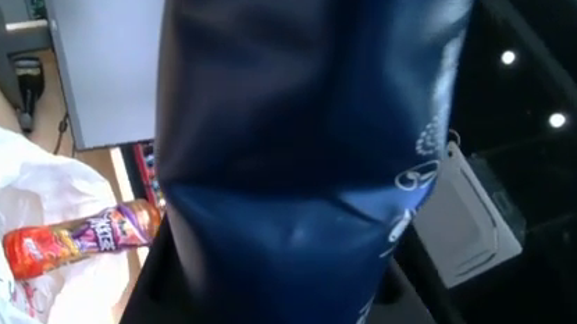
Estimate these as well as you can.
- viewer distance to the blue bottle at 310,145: 52 mm
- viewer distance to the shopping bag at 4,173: 407 mm
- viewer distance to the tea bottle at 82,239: 524 mm
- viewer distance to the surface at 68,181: 612 mm
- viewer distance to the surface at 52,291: 567 mm
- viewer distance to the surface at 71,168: 591 mm
